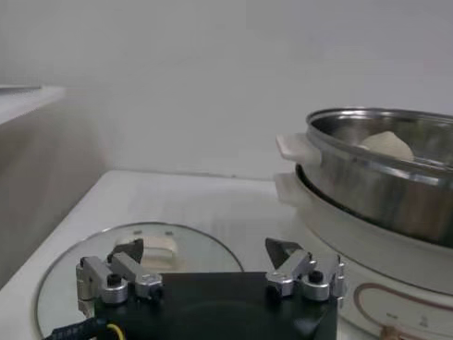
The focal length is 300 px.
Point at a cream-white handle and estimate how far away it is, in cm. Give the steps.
Location: (299, 150)
Edge pixels: (278, 149), (318, 149)
Span in the image = 318 - 278 = 40 px
True span ≈ 4.6 cm
Distance = focal length × true span / span in the image = 300 × 4.6 / 40 = 34.5 cm
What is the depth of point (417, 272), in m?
0.294
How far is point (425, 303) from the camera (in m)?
0.300
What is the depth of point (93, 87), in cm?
70.3
